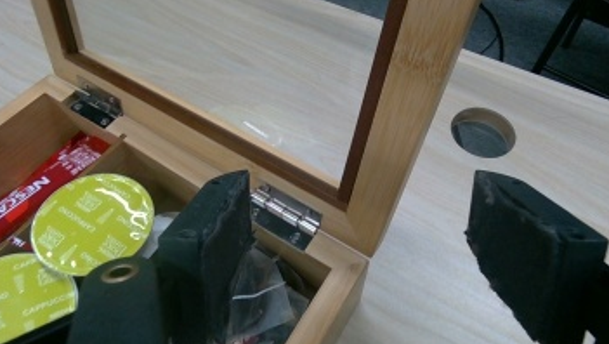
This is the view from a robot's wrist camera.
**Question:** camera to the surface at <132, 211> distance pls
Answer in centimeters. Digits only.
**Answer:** 19.3

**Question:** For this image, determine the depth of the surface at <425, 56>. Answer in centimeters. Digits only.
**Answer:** 11.1

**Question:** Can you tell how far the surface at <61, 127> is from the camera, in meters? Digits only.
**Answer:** 0.253

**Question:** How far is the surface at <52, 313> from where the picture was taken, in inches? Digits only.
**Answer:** 6.8

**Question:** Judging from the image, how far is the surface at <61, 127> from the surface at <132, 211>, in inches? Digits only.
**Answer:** 4.2

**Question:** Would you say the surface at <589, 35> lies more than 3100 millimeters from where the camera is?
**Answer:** no

